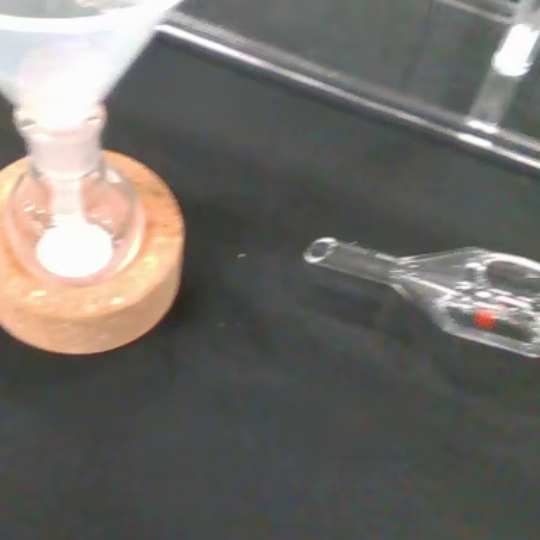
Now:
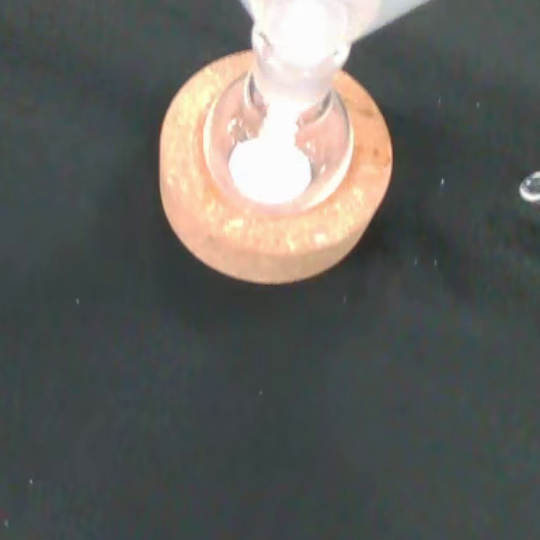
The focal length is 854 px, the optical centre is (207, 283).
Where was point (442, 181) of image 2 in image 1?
[240, 255]
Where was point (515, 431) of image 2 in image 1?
[317, 468]
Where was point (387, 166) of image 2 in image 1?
[178, 237]
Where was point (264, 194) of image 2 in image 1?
[65, 267]
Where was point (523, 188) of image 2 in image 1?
[307, 253]
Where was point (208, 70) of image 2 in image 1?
[7, 170]
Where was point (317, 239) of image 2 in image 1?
[115, 301]
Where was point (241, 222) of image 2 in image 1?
[44, 292]
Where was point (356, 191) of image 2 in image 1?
[149, 258]
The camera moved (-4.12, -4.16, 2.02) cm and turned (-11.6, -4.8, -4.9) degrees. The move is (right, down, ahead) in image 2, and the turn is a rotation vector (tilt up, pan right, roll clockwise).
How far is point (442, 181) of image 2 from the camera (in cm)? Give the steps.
Match in image 1: (240, 255)
Lens distortion: small
Corrected for the turn = (240, 255) rotated by (11.6, 4.8, 4.9) degrees = (324, 84)
Disparity in x = 324 - 442 = -118 px
Pixels from centre = 324 - 207 = 117 px
Depth = (focal length * move right - pixels from centre * move ahead) / disparity = (854 * (-4.12) - 117 * 2.02) / (-118) = (-3518.48 - 236.34) / (-118) = -3754.82 / (-118) = 31.8 cm
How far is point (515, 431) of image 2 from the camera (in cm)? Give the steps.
Match in image 1: (317, 468)
Lens distortion: small
Corrected for the turn = (317, 468) rotated by (11.6, 4.8, 4.9) degrees = (379, 305)
Disparity in x = 379 - 515 = -136 px
Pixels from centre = 379 - 207 = 172 px
Depth = (focal length * move right - pixels from centre * move ahead) / disparity = (854 * (-4.12) - 172 * 2.02) / (-136) = (-3518.48 - 347.44) / (-136) = -3865.92 / (-136) = 28.4 cm
